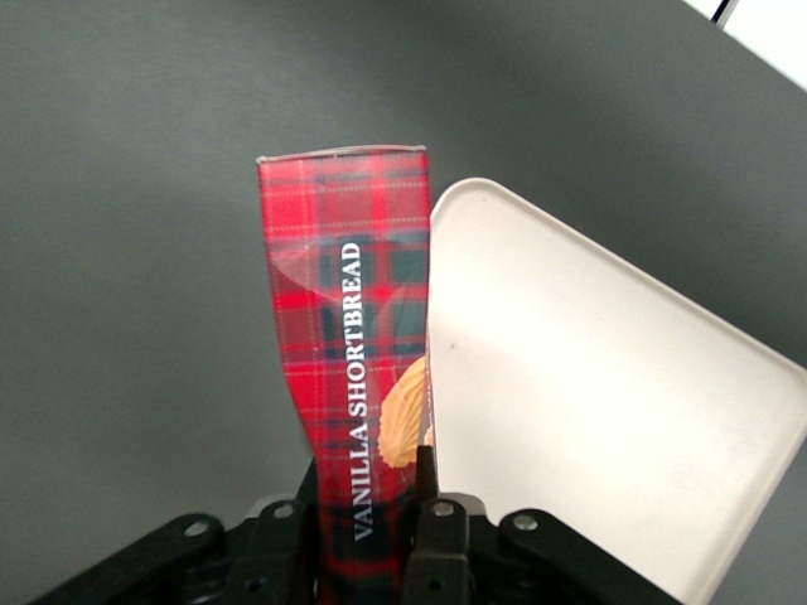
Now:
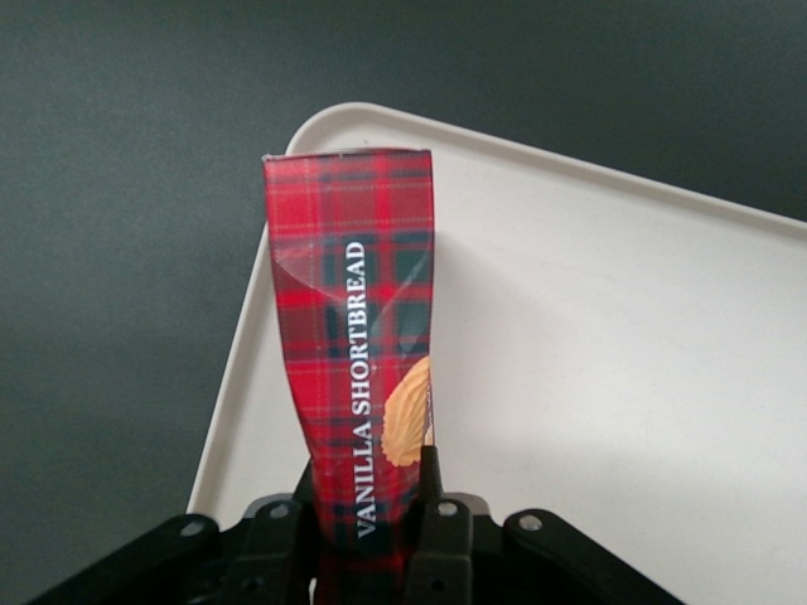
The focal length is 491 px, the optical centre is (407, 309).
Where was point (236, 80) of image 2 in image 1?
[414, 142]
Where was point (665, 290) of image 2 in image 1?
[621, 331]
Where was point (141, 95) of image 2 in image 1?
[356, 136]
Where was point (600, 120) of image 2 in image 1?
[616, 224]
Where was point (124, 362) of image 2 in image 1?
hidden
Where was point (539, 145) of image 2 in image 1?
[577, 229]
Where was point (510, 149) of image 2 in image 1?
[560, 229]
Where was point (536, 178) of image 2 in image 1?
[570, 248]
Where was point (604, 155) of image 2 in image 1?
[612, 245]
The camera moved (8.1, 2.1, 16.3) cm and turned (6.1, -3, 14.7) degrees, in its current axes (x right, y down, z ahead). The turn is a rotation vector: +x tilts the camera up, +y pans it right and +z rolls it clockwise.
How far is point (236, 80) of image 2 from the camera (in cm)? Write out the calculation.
Same point in image 1: (414, 142)
Lens distortion: small
Without the rotation = (414, 142) rotated by (-6.1, 3, -14.7) degrees = (404, 198)
Shift in x = 404 - 236 = 168 px
Pixels from centre = 404 - 407 = -3 px
Depth = (focal length · move right - pixels from centre · move ahead) / shift = (491 · 8.1 - (-3) · 16.3) / 168 = (3977.1 - (-48.9)) / 168 = 4026 / 168 = 24.0 cm
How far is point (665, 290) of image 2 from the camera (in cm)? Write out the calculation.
Same point in image 1: (621, 331)
Lens distortion: small
Without the rotation = (621, 331) rotated by (-6.1, 3, -14.7) degrees = (658, 324)
Shift in y = 324 - 290 = 34 px
Pixels from centre = 324 - 309 = 15 px
Depth = (focal length · move down - pixels from centre · move ahead) / shift = (491 · 2.1 - 15 · 16.3) / 34 = (1031.1 - 244.5) / 34 = 786.6 / 34 = 23.1 cm
